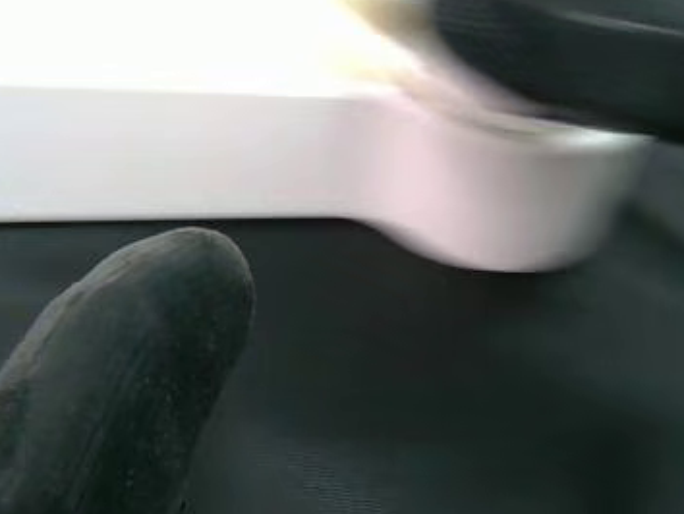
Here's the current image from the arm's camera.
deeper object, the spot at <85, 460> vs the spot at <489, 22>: the spot at <489, 22>
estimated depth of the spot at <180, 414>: 8.0 centimetres
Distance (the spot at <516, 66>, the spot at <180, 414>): 6.0 centimetres
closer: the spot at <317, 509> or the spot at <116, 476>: the spot at <116, 476>
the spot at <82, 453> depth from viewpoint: 6.3 centimetres
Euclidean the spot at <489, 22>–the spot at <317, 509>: 9.0 centimetres
